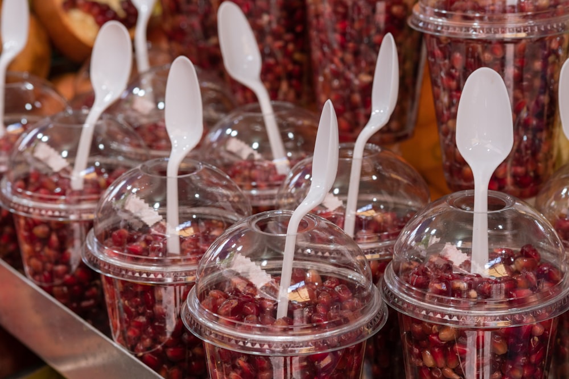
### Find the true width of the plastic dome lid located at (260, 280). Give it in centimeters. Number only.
9.3

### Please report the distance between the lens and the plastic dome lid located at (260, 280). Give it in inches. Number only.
23.0

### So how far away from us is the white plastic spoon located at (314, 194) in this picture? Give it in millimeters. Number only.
591

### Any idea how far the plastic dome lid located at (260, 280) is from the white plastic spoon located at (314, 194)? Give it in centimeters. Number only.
5.1

